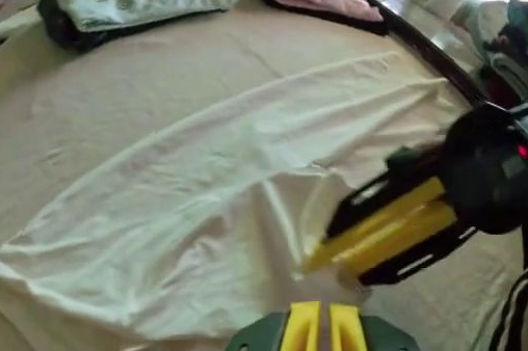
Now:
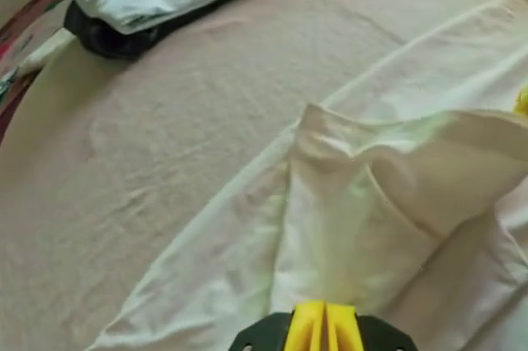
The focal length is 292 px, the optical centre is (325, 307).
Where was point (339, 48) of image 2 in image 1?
[228, 75]
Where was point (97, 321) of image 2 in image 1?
[1, 236]
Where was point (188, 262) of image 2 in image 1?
[80, 200]
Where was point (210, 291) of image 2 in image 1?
[92, 222]
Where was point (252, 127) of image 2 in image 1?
[148, 119]
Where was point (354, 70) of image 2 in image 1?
[233, 92]
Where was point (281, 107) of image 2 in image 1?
[171, 109]
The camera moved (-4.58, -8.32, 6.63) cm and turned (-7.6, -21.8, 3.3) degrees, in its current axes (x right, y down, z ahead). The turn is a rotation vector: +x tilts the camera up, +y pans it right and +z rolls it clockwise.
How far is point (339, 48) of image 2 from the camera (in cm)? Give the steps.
In image 1: (228, 75)
Lens distortion: too large to triangulate
Depth ≈ 21.4 cm
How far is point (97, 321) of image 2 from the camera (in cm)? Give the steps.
In image 1: (1, 236)
Lens distortion: too large to triangulate
Depth ≈ 17.5 cm
